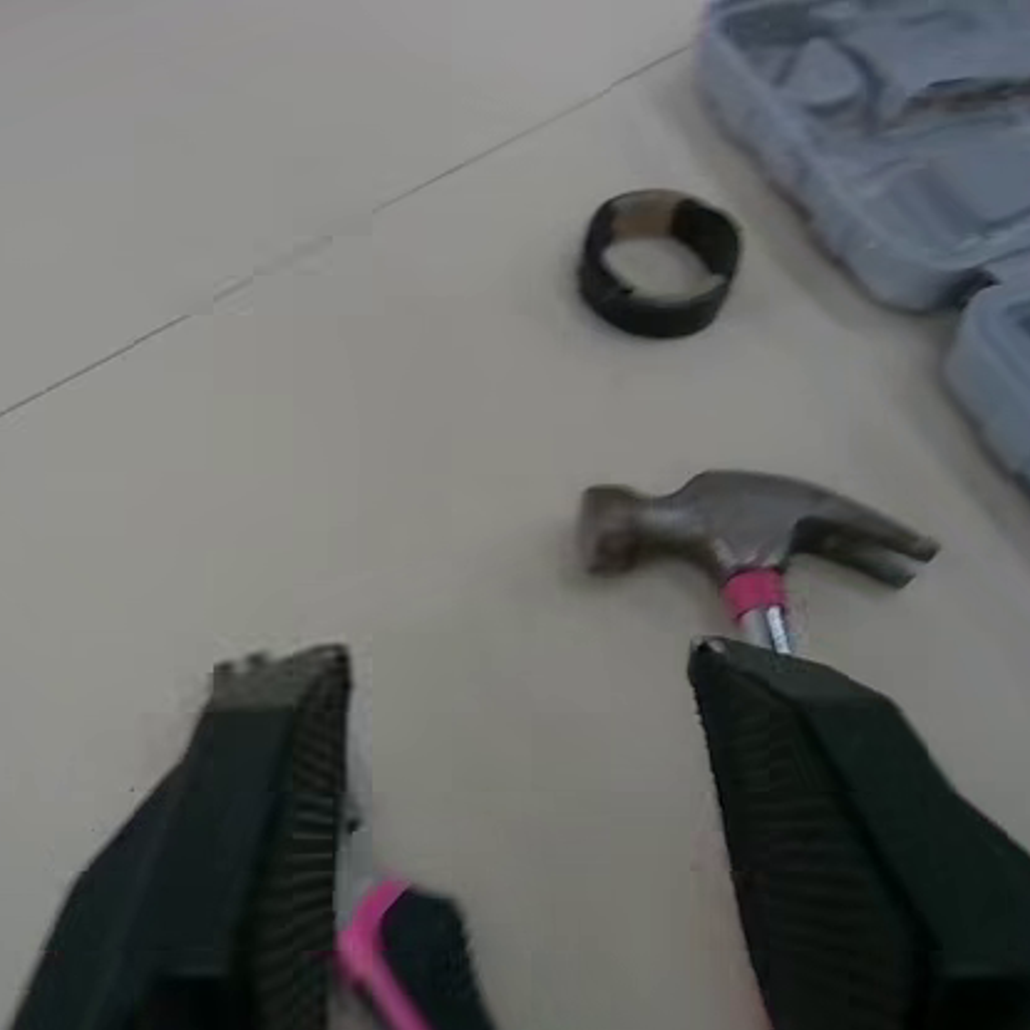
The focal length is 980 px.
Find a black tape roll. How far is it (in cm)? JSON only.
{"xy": [658, 209], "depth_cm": 27.2}
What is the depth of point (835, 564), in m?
0.22
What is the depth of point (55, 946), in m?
0.07
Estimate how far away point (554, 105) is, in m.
0.31
